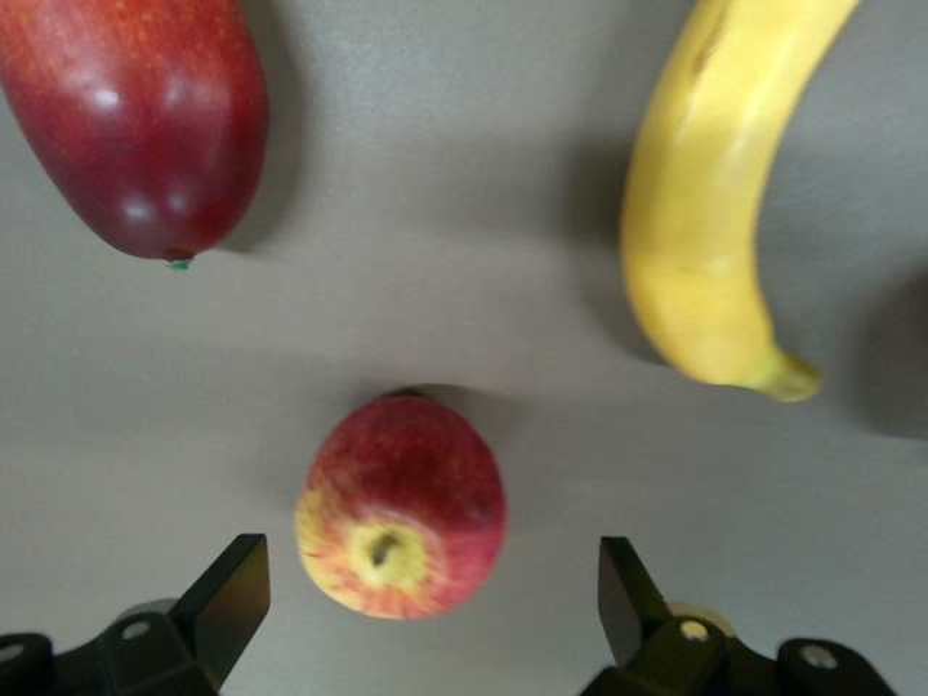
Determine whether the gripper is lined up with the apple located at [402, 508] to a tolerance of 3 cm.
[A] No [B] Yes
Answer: [B]
